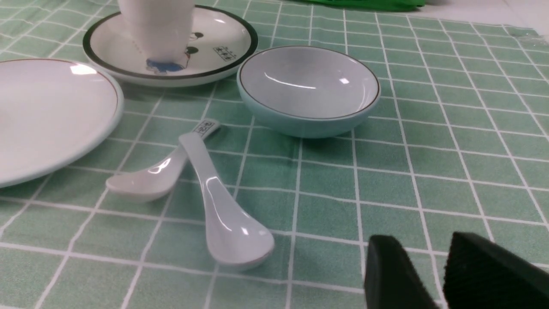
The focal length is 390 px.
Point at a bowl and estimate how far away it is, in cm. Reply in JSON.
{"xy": [309, 89], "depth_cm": 42.0}
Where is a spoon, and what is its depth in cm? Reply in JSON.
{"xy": [142, 186], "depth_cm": 27.6}
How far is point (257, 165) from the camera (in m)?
0.326
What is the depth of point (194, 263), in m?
0.253
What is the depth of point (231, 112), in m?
0.379
